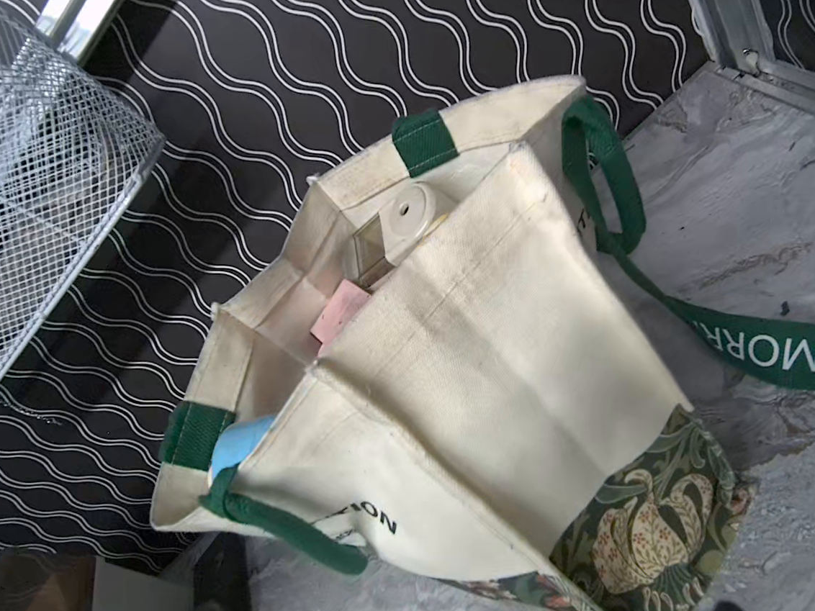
**Question:** What camera-frame translation would place the green strap at column 422, row 138 exactly where the tote bag at column 489, row 444 is (left/right, up/down, forward/back)? In millimetres, please.
**Answer:** right: 43 millimeters / down: 179 millimeters / back: 117 millimeters

**Question:** Is the green strap at column 422, row 138 narrow enough to fit in the gripper, which opens to 70 millimeters? Return a boolean.
**Answer:** true

